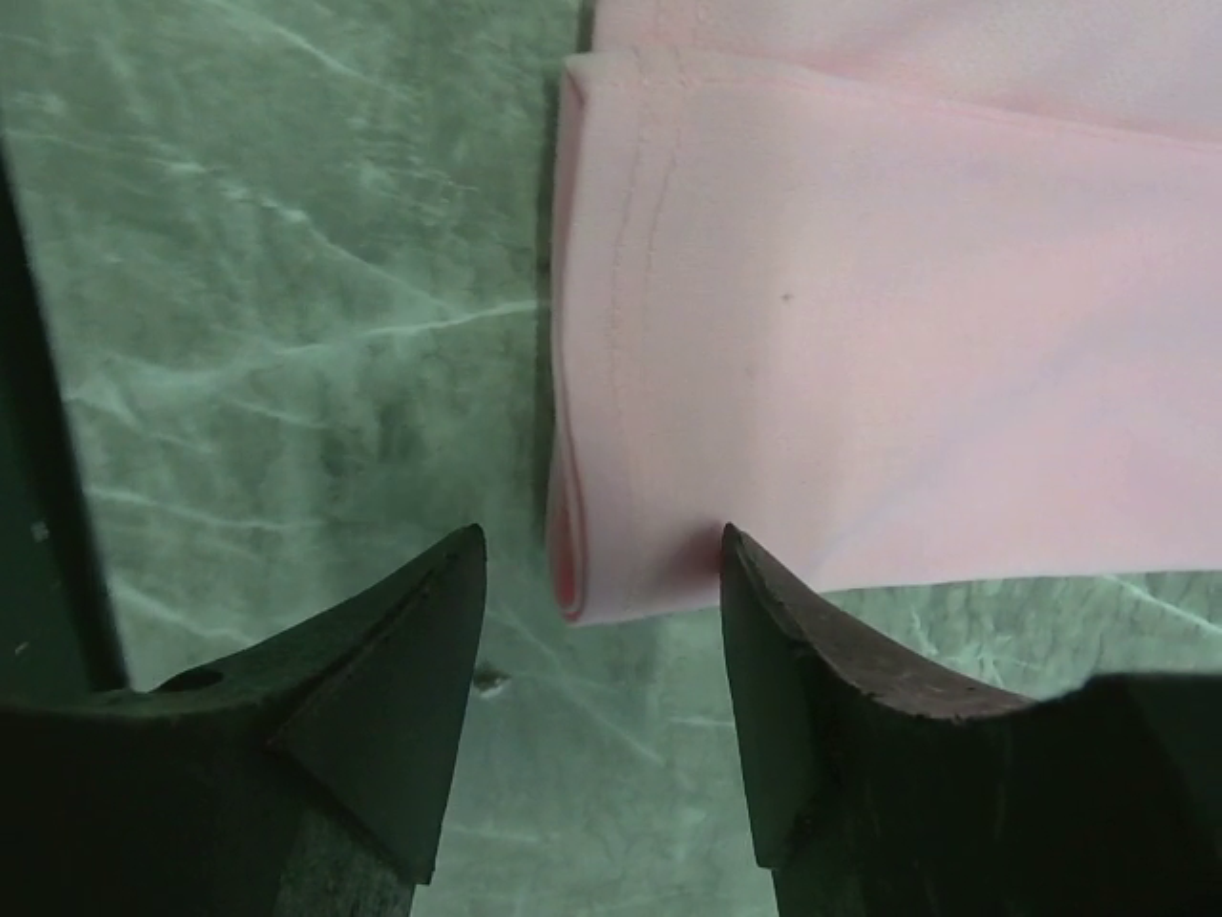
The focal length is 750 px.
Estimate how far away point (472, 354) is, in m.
0.139
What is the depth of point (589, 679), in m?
0.180
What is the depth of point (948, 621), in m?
0.201
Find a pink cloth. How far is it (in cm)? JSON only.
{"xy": [888, 323], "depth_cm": 15.2}
